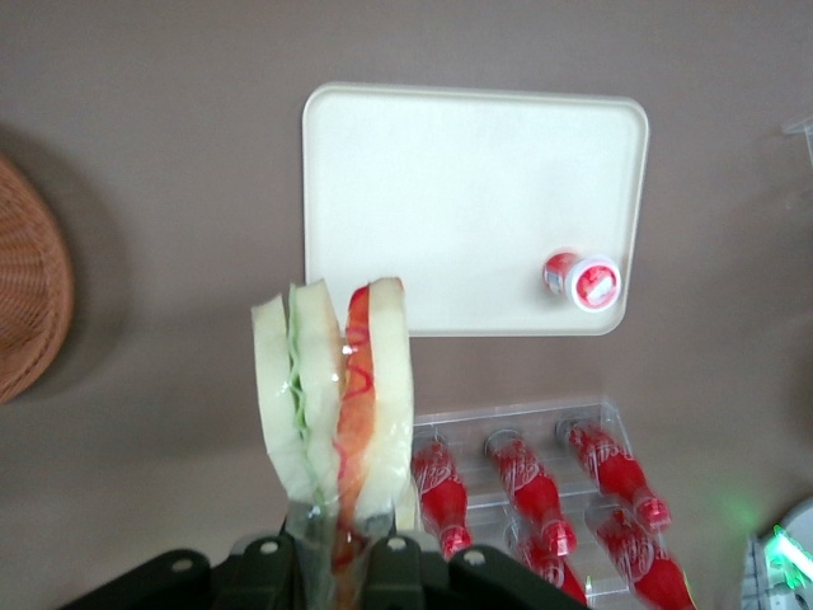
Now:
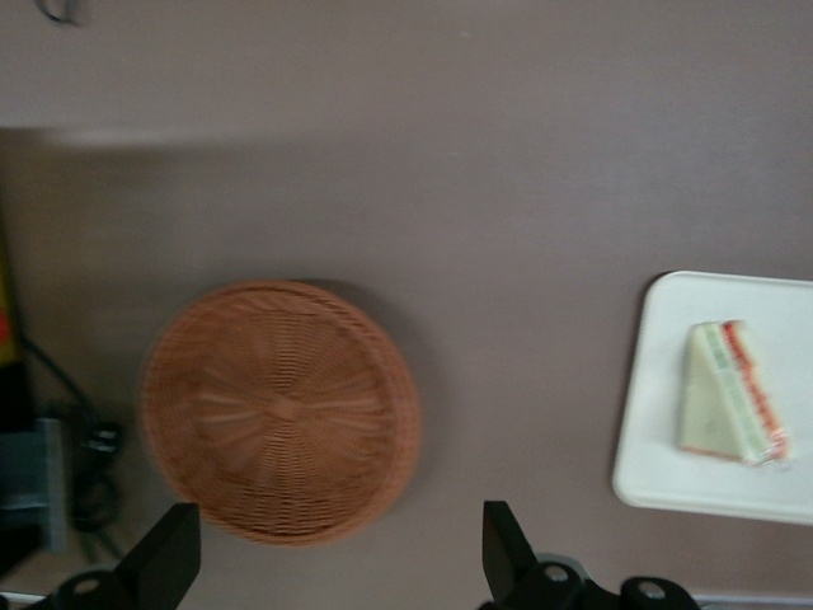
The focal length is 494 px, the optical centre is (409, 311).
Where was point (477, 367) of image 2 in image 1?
[153, 208]
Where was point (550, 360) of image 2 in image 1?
[227, 194]
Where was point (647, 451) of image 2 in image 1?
[337, 280]
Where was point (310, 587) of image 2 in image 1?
[26, 465]
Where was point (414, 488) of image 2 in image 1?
[115, 344]
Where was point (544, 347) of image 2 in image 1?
[217, 181]
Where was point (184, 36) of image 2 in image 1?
out of view
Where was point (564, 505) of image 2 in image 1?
hidden
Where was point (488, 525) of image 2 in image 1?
on the gripper
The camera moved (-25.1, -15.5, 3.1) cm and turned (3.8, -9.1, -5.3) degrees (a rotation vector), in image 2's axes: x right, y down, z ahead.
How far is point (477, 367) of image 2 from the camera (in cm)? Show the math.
Same point in image 1: (153, 208)
Lens distortion: small
With the camera's turn undone = (153, 208) rotated by (-3.8, 9.1, 5.3) degrees = (256, 229)
Disparity in x = 256 - 477 = -221 px
Pixels from centre = 256 - 409 = -153 px
Depth = (focal length * move right - pixels from centre * move ahead) / disparity = (494 * (-25.1) - (-153) * 3.1) / (-221) = (-12399.4 - (-474.3)) / (-221) = -11925.1 / (-221) = 54.0 cm
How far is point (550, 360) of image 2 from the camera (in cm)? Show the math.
Same point in image 1: (227, 194)
Lens distortion: small
With the camera's turn undone = (227, 194) rotated by (-3.8, 9.1, 5.3) degrees = (323, 220)
Disparity in x = 323 - 550 = -227 px
Pixels from centre = 323 - 409 = -86 px
Depth = (focal length * move right - pixels from centre * move ahead) / disparity = (494 * (-25.1) - (-86) * 3.1) / (-227) = (-12399.4 - (-266.6)) / (-227) = -12132.8 / (-227) = 53.4 cm
